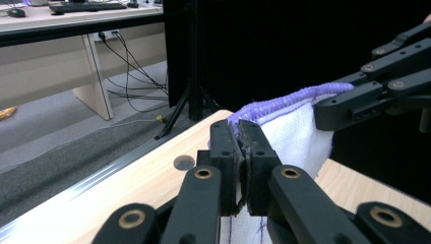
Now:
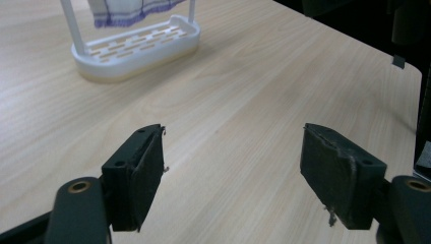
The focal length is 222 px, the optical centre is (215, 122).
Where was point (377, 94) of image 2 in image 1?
out of view
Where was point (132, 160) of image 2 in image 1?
on the gripper
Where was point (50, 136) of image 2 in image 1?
out of view
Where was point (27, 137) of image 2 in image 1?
out of view
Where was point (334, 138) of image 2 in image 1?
on the gripper
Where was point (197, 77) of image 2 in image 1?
out of view
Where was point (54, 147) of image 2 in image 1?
out of view
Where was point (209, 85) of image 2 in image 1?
out of view
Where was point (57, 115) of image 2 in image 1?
out of view
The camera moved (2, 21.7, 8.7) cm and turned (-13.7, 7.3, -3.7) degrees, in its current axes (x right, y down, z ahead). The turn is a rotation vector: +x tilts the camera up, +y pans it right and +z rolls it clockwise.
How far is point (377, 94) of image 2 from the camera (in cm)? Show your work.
Same point in image 1: out of view, so can't triangulate
Depth by eye: about 33.0 cm
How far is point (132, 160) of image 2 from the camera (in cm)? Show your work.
Same point in image 1: it moves with the camera, so can't triangulate
Depth by eye: about 6.6 cm
